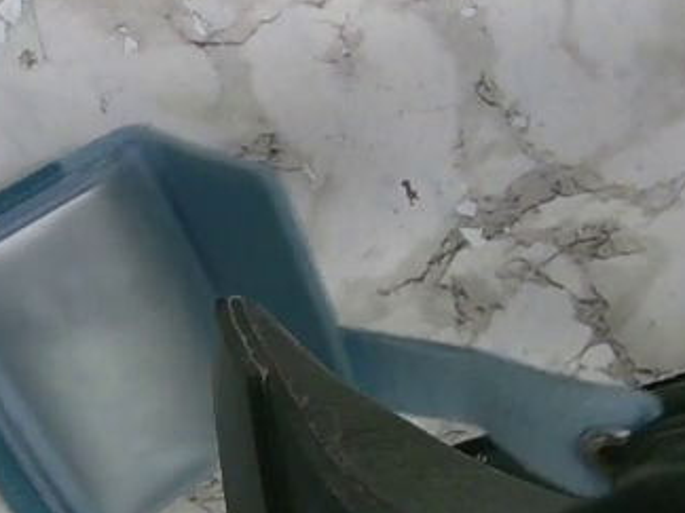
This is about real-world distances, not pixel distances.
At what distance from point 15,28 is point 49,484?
12.8cm

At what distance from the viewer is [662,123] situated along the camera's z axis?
388 millimetres

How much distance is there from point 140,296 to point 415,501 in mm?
187

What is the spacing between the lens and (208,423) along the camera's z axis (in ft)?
0.895

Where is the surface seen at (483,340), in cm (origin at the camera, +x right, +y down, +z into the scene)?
(4.7, 3.0, 34.8)

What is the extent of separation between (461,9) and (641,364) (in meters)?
0.166

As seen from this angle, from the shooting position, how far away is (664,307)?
0.403m

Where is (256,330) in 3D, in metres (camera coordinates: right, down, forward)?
(-0.012, 0.010, 0.127)

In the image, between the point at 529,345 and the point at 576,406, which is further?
the point at 529,345

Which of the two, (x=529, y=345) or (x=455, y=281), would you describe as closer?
(x=455, y=281)

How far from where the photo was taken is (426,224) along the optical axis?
1.067 ft

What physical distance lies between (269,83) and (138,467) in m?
0.122

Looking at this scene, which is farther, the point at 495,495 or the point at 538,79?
the point at 538,79

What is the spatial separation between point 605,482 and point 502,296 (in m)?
0.188

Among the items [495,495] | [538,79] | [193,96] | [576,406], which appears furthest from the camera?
[538,79]

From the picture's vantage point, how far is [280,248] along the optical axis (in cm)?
22.5

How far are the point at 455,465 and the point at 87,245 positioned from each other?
0.566 ft

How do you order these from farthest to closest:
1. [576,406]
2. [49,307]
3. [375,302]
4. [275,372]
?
[375,302], [49,307], [576,406], [275,372]

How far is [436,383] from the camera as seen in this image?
0.188 meters

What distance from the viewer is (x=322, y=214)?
11.78 inches

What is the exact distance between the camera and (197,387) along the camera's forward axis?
268 mm

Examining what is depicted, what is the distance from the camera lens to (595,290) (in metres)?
0.378

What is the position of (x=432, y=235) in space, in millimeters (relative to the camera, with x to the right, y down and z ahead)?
(29, -8, 328)
